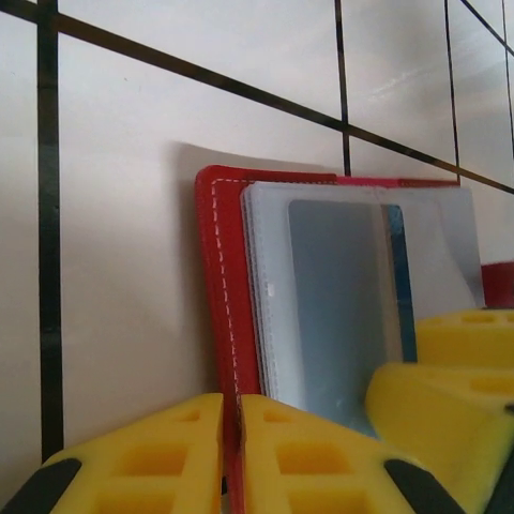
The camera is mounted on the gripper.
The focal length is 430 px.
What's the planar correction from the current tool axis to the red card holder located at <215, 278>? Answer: Left: 4 millimeters, then up: 27 millimeters.
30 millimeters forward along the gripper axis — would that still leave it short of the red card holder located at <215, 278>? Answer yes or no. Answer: No.
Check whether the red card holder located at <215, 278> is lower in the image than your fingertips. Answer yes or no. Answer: No.
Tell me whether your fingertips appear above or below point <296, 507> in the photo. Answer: Above.
